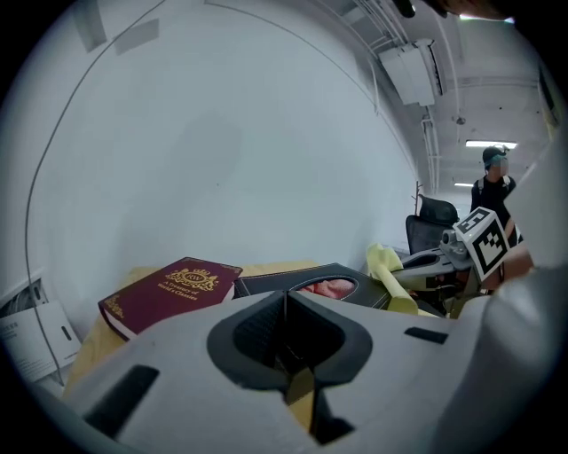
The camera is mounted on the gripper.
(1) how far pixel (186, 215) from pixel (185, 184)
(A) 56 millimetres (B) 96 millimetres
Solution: (B) 96 millimetres
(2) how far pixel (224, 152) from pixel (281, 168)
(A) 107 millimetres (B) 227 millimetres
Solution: (B) 227 millimetres
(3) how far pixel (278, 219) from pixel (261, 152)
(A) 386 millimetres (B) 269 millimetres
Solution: (B) 269 millimetres
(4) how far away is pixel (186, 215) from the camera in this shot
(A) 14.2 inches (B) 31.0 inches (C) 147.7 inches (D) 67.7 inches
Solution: (A) 14.2 inches
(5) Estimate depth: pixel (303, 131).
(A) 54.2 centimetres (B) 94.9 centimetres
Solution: (A) 54.2 centimetres
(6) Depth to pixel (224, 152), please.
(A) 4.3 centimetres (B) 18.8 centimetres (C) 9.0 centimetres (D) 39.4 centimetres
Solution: (D) 39.4 centimetres
